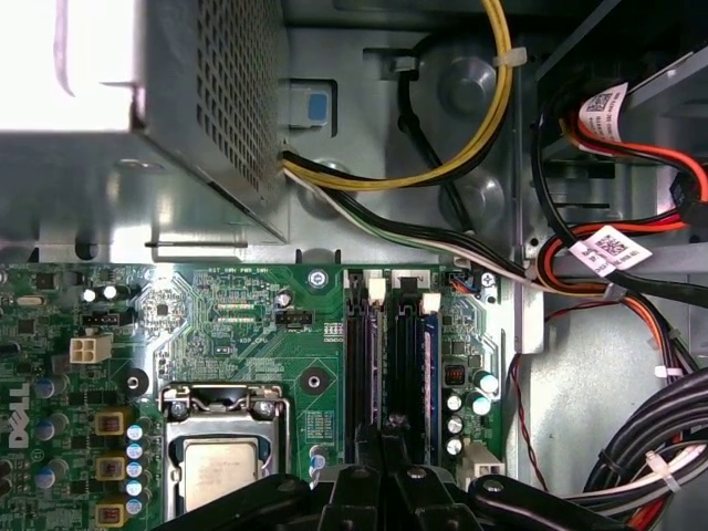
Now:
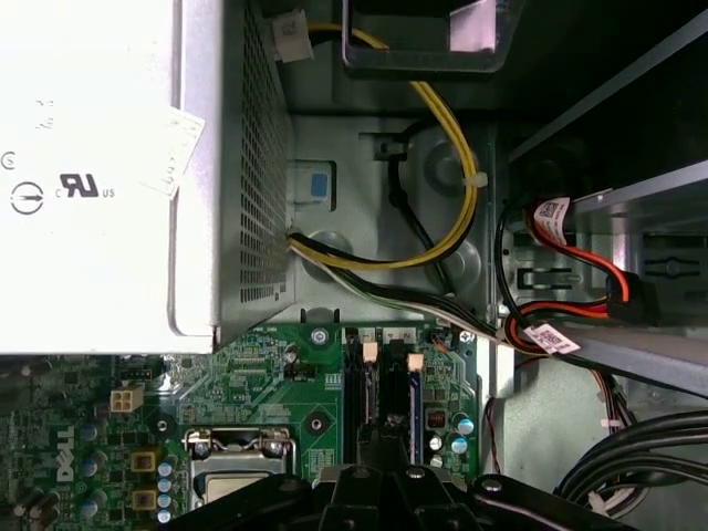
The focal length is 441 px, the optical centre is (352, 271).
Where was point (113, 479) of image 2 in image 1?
[75, 445]
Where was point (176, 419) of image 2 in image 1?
[149, 375]
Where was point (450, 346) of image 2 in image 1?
[472, 288]
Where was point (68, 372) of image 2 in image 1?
[22, 319]
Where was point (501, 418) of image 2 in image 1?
[528, 379]
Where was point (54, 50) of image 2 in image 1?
out of view
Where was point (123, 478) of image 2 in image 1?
[87, 444]
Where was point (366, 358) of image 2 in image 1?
[373, 298]
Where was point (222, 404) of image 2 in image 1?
[204, 358]
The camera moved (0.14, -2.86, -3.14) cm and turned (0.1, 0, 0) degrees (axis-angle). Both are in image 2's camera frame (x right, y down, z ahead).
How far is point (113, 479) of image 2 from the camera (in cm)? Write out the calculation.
In image 1: (75, 445)
Lens distortion: small
Corrected for the turn = (75, 445) rotated by (-0.1, 0, 0) degrees = (75, 446)
Parallax in x = 75 - 113 = -38 px
Pixels from centre = 75 - 352 = -277 px
Depth = (focal length * move right - pixels from centre * move ahead) / parallax = (441 * 0.14 - (-277) * (-3.14)) / (-38) = (61.74 - 869.78) / (-38) = -808.04 / (-38) = 21.3 cm
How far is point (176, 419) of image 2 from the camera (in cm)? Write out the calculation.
In image 1: (149, 375)
Lens distortion: small
Corrected for the turn = (149, 375) rotated by (-0.1, 0, 0) degrees = (149, 376)
Parallax in y = 376 - 419 = -43 px
Pixels from centre = 376 - 271 = 105 px
Depth = (focal length * move down - pixels from centre * move ahead) / parallax = (441 * (-2.86) - 105 * (-3.14)) / (-43) = (-1261.26 - (-329.7)) / (-43) = -931.56 / (-43) = 21.7 cm
